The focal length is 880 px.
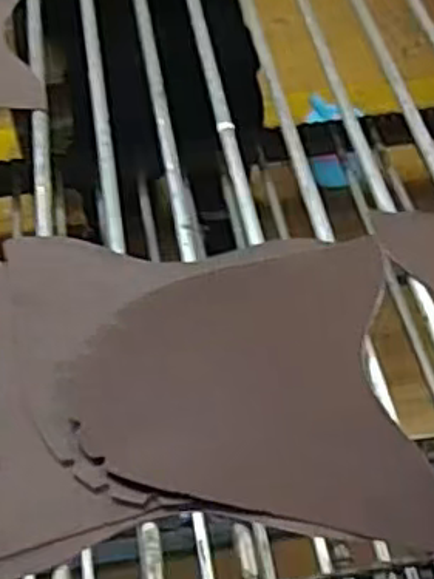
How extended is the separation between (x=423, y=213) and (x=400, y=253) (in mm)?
55

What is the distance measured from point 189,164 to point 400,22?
0.311 metres

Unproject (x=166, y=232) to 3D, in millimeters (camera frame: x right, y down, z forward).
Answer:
(-41, -46, 719)

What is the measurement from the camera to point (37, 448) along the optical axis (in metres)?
0.575

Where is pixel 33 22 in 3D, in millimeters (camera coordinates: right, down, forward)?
(-190, -275, 938)

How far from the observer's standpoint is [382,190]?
2.471 ft

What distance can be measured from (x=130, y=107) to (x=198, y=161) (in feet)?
0.368

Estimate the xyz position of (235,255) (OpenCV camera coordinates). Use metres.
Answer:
(0.015, -0.026, 0.691)

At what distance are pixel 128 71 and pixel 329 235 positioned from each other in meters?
0.291

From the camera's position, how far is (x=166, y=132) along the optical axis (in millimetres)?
803

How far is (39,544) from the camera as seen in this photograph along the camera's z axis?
20.55 inches

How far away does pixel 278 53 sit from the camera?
0.904 metres

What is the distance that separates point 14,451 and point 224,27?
1.790 feet

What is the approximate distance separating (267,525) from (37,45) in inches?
22.87

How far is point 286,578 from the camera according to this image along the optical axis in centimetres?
51.5

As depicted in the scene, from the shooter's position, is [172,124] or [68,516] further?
[172,124]

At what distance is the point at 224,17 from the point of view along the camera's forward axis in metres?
0.951

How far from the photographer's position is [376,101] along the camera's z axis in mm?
841

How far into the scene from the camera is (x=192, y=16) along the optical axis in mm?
955
